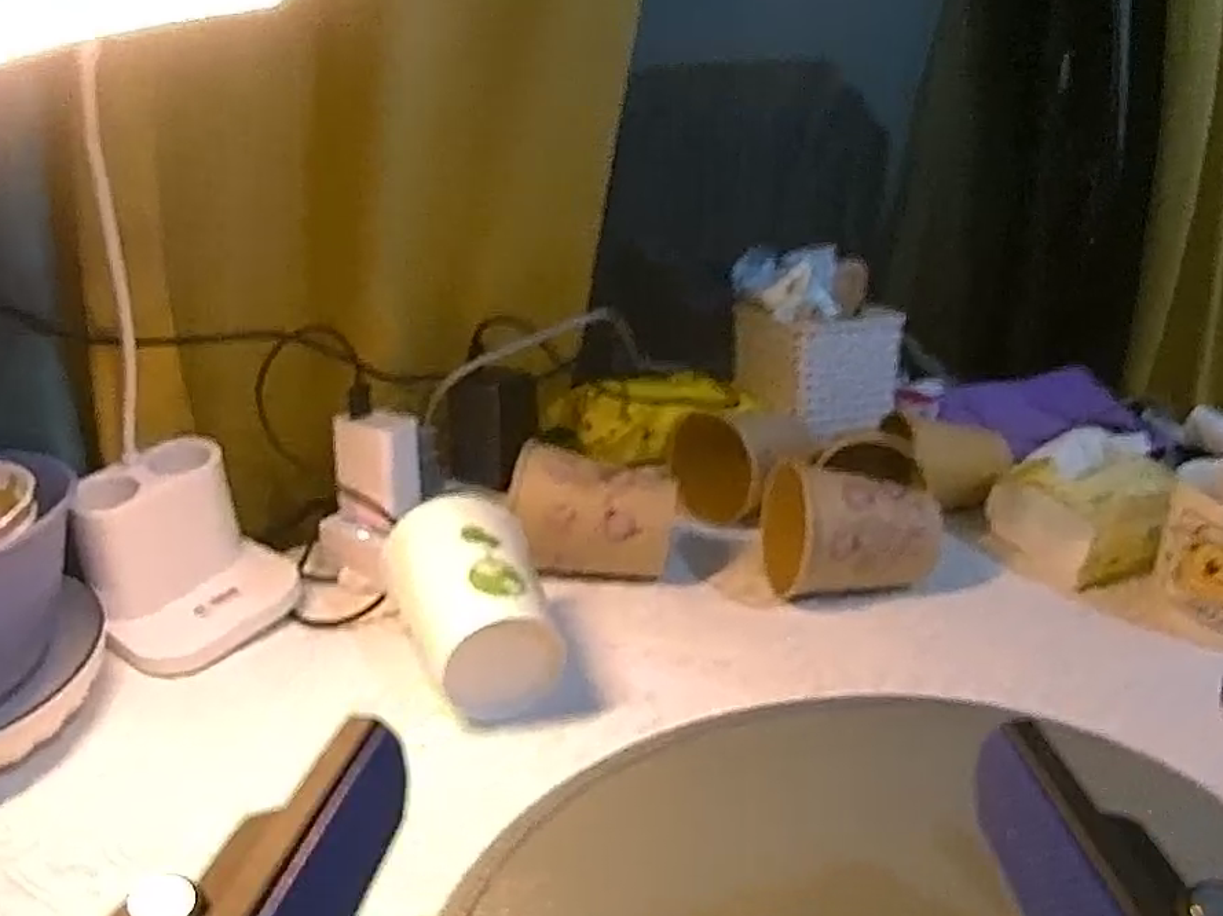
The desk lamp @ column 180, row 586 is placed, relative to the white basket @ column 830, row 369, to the left in this shot.
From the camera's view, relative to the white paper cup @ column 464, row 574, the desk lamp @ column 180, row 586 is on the left.
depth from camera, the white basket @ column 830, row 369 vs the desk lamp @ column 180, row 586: farther
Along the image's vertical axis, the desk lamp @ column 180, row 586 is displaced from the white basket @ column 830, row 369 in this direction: down.
